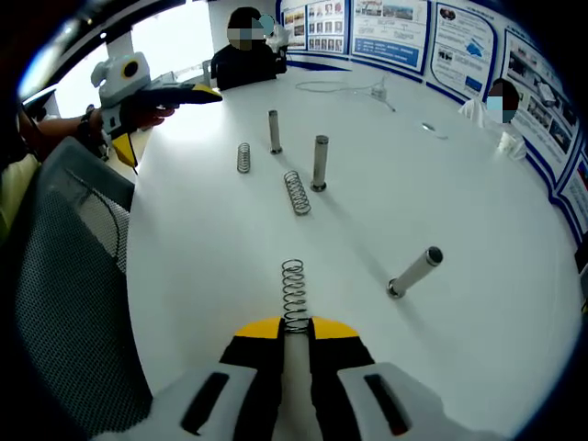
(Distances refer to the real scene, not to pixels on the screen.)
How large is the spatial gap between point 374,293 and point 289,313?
0.064 metres

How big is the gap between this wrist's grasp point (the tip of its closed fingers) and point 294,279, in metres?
0.028

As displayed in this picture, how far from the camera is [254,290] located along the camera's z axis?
0.446 ft

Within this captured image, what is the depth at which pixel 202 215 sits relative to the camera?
0.593 ft

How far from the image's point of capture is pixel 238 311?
0.126 metres

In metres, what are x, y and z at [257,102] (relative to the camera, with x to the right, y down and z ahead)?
(-0.096, -0.301, 0.393)

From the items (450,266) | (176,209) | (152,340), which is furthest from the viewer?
(176,209)

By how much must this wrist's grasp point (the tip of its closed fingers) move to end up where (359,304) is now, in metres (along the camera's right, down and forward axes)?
(0.041, -0.005, 0.002)

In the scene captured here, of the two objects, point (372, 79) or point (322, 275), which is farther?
point (372, 79)

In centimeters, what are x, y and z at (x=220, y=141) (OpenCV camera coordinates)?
(-12.4, -13.6, 27.2)

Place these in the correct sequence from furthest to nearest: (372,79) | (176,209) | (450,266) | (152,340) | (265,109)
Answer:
(372,79) > (265,109) > (176,209) > (450,266) > (152,340)

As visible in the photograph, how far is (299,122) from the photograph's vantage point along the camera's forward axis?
0.990 feet

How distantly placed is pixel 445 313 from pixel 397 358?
0.190ft

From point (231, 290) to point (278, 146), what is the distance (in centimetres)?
18.4

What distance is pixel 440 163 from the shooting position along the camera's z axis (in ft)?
0.789

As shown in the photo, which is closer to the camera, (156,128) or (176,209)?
(176,209)

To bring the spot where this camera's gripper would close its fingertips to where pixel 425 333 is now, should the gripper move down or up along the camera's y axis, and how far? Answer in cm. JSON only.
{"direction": "down", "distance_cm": 2.1}

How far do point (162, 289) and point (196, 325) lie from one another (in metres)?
0.049

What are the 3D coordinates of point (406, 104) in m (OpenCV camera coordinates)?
(0.335, -0.376, 0.437)

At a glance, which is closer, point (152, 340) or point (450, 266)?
point (152, 340)

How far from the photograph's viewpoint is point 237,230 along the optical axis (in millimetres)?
169

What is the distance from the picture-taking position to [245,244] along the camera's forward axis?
0.524ft

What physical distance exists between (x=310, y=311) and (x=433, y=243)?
0.133m

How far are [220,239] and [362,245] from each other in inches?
4.89

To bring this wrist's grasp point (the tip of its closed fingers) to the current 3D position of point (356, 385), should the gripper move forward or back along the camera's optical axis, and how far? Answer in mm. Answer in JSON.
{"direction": "back", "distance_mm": 81}

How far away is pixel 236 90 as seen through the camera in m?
0.512

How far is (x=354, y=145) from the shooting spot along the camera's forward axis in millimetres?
254
